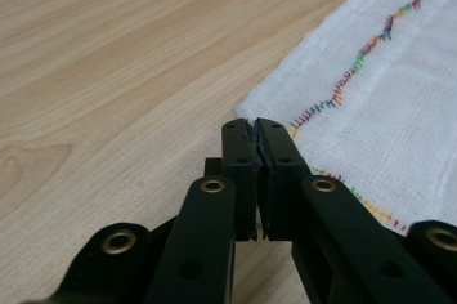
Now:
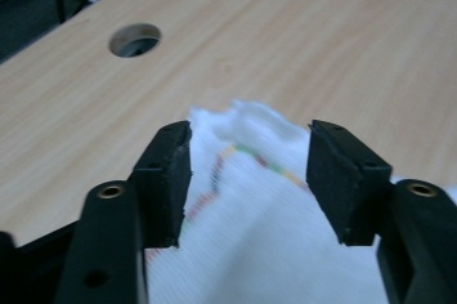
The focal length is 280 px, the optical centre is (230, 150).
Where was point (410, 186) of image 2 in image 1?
on the gripper
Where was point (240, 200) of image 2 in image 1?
out of view
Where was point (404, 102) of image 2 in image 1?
out of view
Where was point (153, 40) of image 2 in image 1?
out of view
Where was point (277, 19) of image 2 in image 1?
out of view
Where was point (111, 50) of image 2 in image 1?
out of view
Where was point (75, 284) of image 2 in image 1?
on the gripper
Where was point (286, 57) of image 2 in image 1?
out of view
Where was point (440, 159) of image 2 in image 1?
out of view
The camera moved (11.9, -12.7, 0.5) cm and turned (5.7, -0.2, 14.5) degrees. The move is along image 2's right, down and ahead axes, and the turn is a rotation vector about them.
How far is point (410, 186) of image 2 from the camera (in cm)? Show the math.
Same point in image 1: it moves with the camera, so can't triangulate
Depth ≈ 7.3 cm
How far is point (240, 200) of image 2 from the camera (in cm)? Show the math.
Same point in image 1: out of view, so can't triangulate
Depth ≈ 17.1 cm
